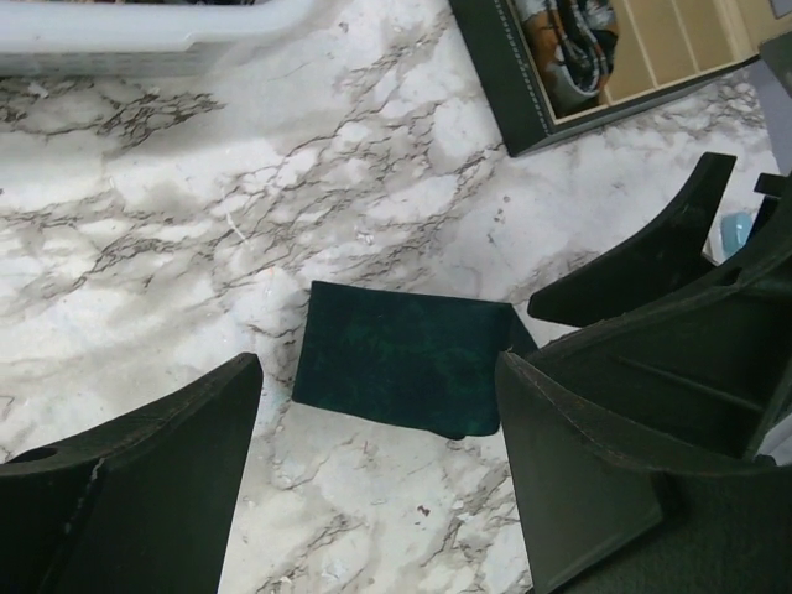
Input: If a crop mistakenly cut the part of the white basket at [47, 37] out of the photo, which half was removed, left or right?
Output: left
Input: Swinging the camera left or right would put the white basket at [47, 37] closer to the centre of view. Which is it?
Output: left
